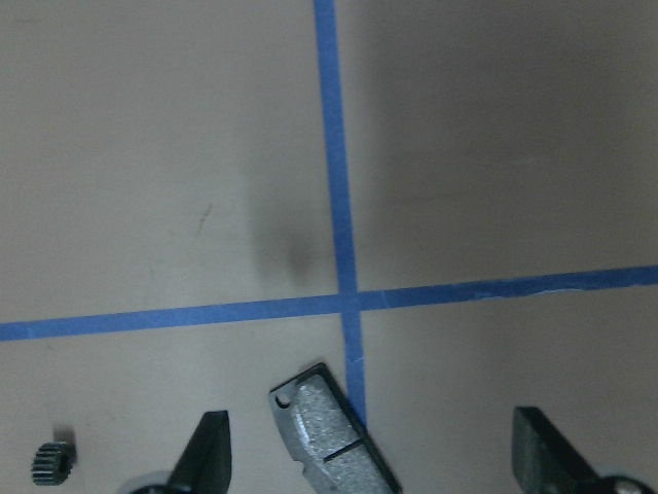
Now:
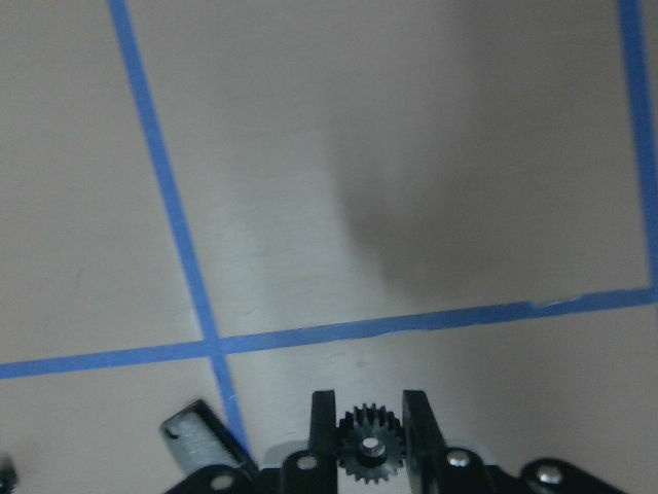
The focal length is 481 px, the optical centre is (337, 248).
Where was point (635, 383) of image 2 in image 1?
out of view
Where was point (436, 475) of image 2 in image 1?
on the gripper
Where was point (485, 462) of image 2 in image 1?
on the gripper
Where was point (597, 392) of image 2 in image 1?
out of view
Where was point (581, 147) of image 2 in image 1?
out of view
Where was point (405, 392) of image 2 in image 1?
on the gripper
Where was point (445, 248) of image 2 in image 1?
out of view
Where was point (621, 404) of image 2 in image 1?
out of view
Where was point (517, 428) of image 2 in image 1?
out of view
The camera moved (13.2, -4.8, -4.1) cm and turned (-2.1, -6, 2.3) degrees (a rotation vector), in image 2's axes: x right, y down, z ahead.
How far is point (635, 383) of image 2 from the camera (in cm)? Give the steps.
Same point in image 1: out of view, so can't triangulate
Estimated depth: about 25.8 cm
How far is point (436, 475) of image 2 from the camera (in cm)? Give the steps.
Same point in image 1: it moves with the camera, so can't triangulate
Estimated depth: about 11.0 cm
